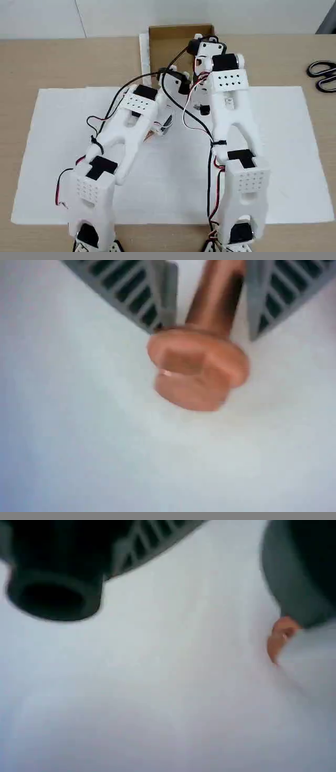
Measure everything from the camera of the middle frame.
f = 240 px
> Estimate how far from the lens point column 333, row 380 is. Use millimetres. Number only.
120
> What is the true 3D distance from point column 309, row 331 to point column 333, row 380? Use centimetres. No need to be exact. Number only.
3
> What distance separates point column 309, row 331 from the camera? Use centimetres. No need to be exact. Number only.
11
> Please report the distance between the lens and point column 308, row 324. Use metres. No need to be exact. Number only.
0.11
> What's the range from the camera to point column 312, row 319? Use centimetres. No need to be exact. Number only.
11
